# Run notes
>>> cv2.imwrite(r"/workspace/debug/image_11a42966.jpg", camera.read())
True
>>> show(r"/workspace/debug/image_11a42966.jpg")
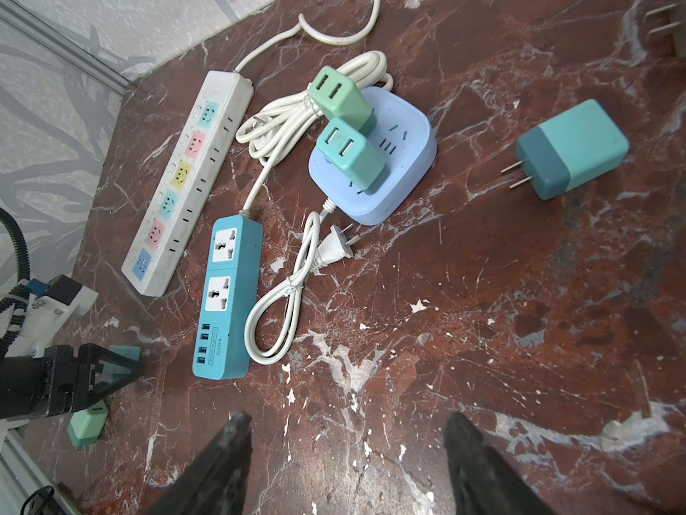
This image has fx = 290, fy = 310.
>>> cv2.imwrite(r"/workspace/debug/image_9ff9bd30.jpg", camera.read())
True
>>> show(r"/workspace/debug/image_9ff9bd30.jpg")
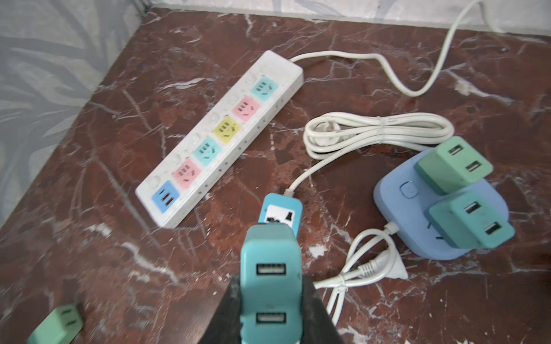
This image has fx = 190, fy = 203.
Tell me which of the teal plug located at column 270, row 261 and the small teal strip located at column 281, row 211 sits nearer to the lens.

The teal plug is nearer.

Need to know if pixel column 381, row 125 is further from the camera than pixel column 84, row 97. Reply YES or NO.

NO

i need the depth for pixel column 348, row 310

Roughly 220 millimetres from the viewpoint.

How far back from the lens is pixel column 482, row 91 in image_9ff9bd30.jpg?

The depth is 265 millimetres.

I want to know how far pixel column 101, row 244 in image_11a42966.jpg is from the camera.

The depth is 549 millimetres.

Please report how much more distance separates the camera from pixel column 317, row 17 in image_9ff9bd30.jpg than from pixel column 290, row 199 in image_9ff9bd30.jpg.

Estimated 137 millimetres.

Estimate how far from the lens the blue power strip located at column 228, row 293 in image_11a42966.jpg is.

The depth is 299 millimetres.

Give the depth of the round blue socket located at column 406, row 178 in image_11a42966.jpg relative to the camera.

I'd say 236 millimetres.

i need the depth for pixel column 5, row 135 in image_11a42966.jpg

Roughly 566 millimetres.

